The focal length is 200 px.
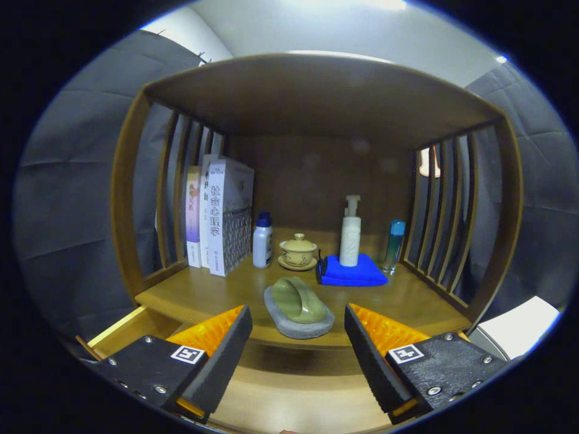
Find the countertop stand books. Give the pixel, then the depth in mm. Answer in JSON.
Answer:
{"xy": [219, 217], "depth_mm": 339}

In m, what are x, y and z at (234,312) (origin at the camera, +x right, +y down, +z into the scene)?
(-0.042, 0.082, 0.129)

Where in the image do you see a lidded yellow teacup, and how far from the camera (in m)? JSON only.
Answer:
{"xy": [297, 251], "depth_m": 0.397}

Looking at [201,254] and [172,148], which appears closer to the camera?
[172,148]

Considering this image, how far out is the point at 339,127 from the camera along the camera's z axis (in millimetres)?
384

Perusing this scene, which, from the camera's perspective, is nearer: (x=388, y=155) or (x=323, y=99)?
(x=323, y=99)

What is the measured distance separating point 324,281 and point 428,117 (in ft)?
1.296

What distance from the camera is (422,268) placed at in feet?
1.240

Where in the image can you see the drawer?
(129,331)

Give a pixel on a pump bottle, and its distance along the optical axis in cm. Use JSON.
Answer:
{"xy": [351, 232], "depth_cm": 42.6}

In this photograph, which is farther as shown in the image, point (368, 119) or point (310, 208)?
point (310, 208)

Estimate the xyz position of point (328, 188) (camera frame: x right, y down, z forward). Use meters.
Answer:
(0.100, -0.086, 0.501)

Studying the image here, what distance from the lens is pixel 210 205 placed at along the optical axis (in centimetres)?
34.1

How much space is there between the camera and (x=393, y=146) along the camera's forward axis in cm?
45.0

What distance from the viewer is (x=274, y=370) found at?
195 mm

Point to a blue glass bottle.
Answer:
(394, 243)

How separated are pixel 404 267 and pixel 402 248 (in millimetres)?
77

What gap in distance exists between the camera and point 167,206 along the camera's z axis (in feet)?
1.030

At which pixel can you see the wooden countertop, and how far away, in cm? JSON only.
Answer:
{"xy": [196, 295], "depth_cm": 27.1}

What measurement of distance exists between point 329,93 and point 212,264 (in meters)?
0.394

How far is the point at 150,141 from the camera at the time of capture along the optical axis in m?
0.683

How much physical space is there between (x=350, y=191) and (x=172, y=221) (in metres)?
0.425

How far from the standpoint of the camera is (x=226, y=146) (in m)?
0.494
